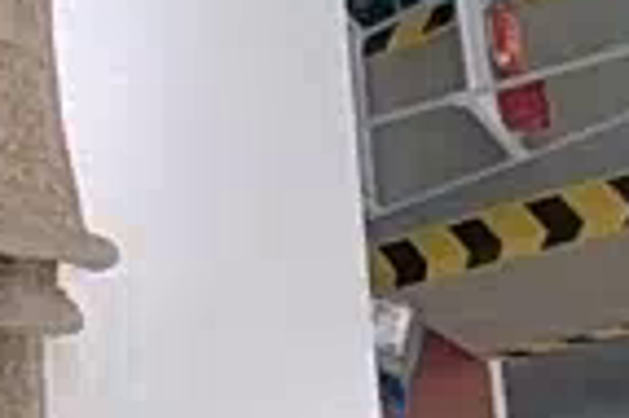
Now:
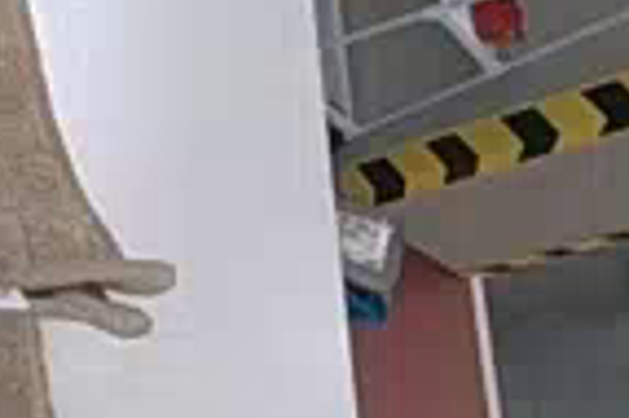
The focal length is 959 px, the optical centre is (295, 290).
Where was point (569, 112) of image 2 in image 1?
[593, 200]
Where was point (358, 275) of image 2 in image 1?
[380, 357]
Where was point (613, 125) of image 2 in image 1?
out of view
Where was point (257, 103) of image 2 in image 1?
[296, 208]
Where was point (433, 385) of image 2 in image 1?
out of view
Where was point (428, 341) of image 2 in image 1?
out of view
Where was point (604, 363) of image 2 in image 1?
out of view
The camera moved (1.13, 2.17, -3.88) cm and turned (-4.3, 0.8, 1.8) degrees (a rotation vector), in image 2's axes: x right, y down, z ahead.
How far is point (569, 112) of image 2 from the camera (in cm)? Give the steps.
Same point in image 1: (593, 200)
Lens distortion: small
With the camera's turn undone = (593, 200) rotated by (4.3, -0.8, -1.8) degrees = (577, 118)
Parallax in x = 577 - 569 = 8 px, too small to triangulate
Depth: about 210.9 cm
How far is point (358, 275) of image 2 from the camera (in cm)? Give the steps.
Same point in image 1: (380, 357)
Lens distortion: small
With the camera's turn undone = (380, 357) rotated by (4.3, -0.8, -1.8) degrees = (367, 282)
Parallax in x = 367 - 358 = 9 px, too small to triangulate
Depth: about 214.6 cm
